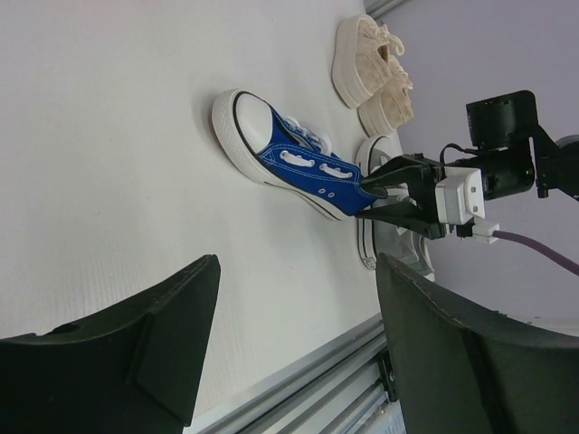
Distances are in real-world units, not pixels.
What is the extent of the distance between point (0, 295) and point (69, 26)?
202 mm

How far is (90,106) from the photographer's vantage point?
0.266 metres

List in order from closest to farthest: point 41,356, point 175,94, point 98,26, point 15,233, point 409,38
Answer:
point 41,356 → point 15,233 → point 98,26 → point 175,94 → point 409,38

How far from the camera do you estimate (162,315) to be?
90 mm

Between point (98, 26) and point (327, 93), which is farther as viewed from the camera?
point (327, 93)

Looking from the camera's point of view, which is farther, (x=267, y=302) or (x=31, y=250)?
(x=267, y=302)

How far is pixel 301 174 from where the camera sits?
0.390 meters

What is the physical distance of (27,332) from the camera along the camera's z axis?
20.4 cm

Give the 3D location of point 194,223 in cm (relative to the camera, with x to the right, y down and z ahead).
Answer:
(-8.9, 0.5, 31.5)

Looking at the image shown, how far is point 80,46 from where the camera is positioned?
0.270m

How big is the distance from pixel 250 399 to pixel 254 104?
0.283m

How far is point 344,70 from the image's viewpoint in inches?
23.80

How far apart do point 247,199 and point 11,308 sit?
22.1cm

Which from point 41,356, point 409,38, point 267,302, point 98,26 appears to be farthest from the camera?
point 409,38

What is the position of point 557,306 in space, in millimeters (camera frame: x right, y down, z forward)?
(532, 181, 705)

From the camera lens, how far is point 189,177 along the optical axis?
1.061 feet

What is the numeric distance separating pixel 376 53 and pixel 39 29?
495 mm

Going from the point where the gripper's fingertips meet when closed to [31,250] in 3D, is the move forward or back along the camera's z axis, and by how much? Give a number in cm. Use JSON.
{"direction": "forward", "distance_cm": 6.6}

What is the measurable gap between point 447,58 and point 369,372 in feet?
2.346

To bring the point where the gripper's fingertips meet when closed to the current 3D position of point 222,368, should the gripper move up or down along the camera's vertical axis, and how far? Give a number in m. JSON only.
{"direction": "down", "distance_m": 0.111}

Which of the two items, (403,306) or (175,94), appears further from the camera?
(175,94)

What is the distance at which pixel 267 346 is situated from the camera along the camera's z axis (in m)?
0.349

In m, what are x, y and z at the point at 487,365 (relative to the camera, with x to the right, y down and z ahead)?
(0.033, 0.026, 0.060)

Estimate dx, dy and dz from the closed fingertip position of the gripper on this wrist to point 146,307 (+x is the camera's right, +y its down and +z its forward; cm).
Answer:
(-3.9, 0.4, -6.0)

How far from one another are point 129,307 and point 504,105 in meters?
0.437

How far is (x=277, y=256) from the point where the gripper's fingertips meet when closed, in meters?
0.245

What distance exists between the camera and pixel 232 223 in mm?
351
